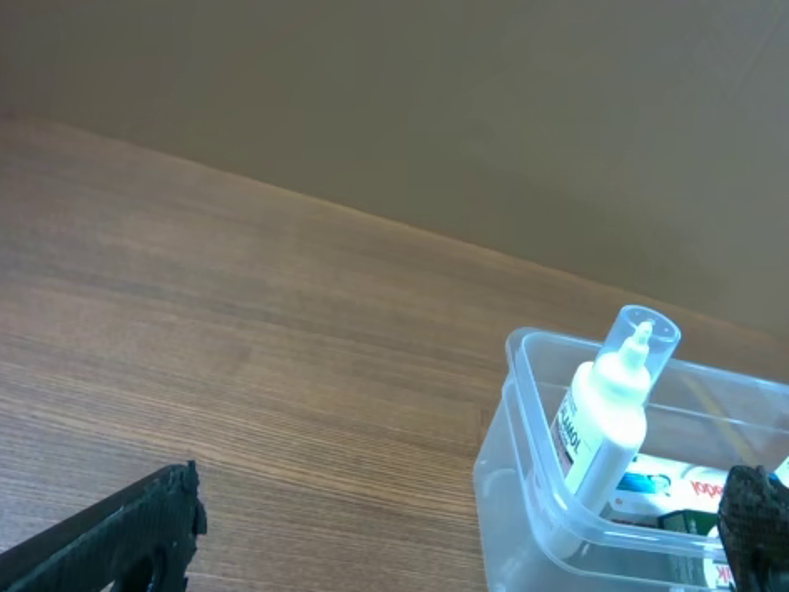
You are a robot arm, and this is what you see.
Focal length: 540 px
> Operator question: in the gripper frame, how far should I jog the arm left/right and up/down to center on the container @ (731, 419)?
right: 17.6 centimeters, down: 15.3 centimeters
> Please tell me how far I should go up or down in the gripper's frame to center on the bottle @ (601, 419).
down: 8.4 centimeters
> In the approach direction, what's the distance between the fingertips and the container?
21.3 centimeters
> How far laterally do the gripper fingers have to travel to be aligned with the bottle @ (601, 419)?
right: 6.3 centimeters
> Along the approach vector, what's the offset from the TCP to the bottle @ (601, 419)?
12.7 centimeters
